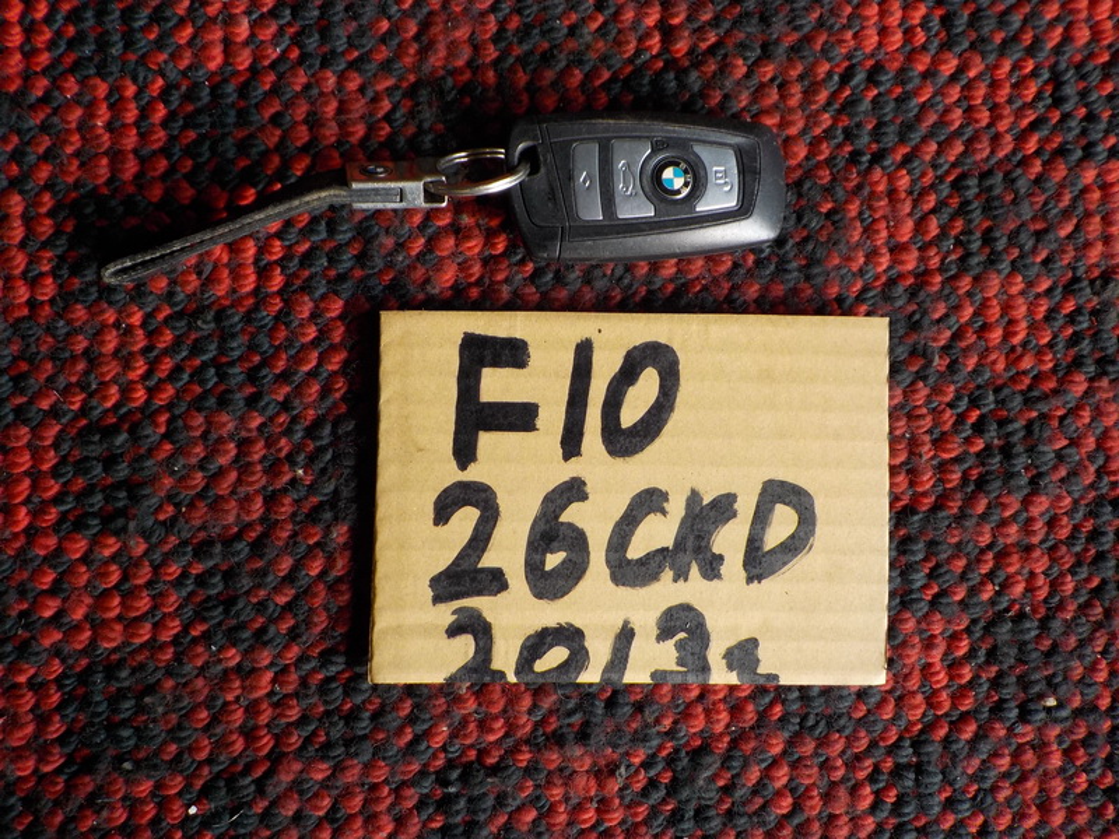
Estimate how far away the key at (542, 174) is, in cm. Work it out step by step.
Opposite edges: (116, 259), (779, 234)
Real size ≈ 18.3 cm
Size in the image = √((779 − 116)² + (259 − 234)²) = 663 px
Focal length ≈ 970 px
Distance = focal length × real size / size in the image = 970 × 18.3 / 663 = 26.8 cm
